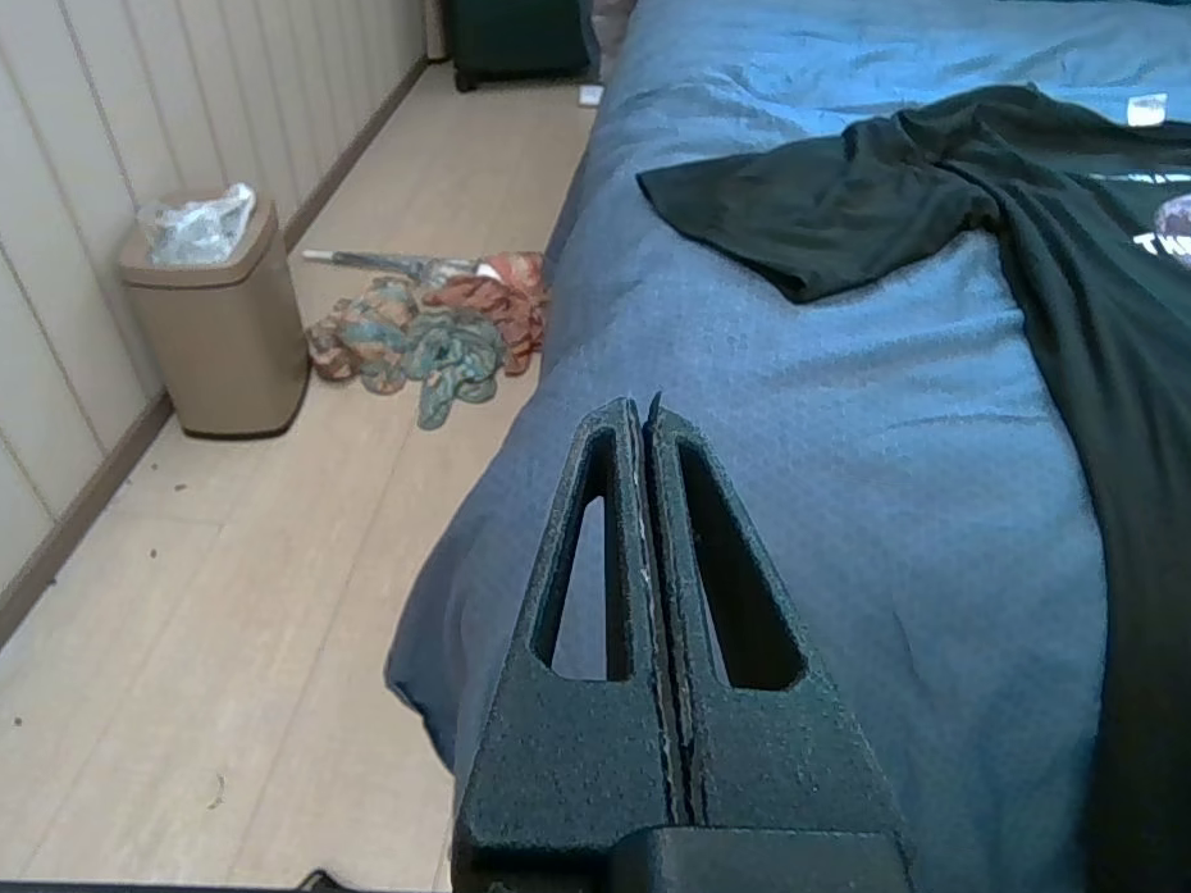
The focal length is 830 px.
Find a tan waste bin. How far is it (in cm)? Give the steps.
Pixel: (213, 323)
Opposite edges: (149, 347), (299, 306)
Apparent size = √((299 − 149)² + (347 − 306)²) = 156 px
True size ≈ 23.2 cm
Distance = focal length × true size ÷ apparent size = 830 × 23.2 ÷ 156 = 123.4 cm
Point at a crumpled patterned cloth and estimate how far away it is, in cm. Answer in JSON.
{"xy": [430, 336], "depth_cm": 139.5}
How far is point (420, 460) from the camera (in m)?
1.29
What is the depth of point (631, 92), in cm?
76.9
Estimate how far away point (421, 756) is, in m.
0.98
